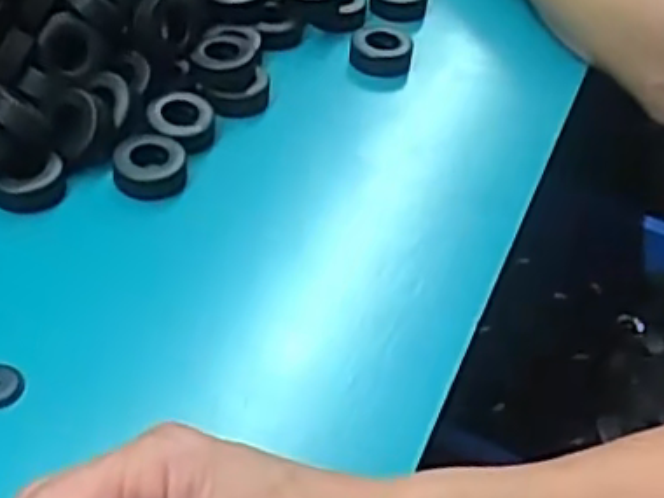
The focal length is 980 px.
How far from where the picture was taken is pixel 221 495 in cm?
30.0

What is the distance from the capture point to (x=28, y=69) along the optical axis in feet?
1.75

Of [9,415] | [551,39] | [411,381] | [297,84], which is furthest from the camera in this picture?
[551,39]

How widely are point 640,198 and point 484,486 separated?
55.5 cm

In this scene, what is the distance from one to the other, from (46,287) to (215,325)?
0.08 meters

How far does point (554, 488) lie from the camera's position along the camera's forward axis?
346 mm

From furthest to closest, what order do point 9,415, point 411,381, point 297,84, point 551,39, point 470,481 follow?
point 551,39
point 297,84
point 411,381
point 9,415
point 470,481

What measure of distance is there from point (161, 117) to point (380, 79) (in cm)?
15.3

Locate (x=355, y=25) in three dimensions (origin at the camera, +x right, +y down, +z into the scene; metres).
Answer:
(0.016, -0.151, 0.660)

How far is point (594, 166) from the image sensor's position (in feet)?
2.61

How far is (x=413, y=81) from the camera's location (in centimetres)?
62.6

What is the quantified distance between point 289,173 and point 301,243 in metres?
0.05

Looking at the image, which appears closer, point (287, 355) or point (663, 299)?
point (287, 355)

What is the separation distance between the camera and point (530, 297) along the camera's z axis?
2.836 ft

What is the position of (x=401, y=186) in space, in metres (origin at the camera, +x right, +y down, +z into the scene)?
(0.037, -0.034, 0.534)

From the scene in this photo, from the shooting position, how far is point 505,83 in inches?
25.13

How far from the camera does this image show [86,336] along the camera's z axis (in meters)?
0.44

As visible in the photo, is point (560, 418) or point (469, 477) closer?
point (469, 477)

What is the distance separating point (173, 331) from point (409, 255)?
12.6 centimetres

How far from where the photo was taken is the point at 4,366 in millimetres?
412

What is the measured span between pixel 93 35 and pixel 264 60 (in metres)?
0.11

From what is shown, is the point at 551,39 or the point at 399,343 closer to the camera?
the point at 399,343

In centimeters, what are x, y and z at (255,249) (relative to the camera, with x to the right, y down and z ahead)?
(-3.8, 0.0, 48.5)
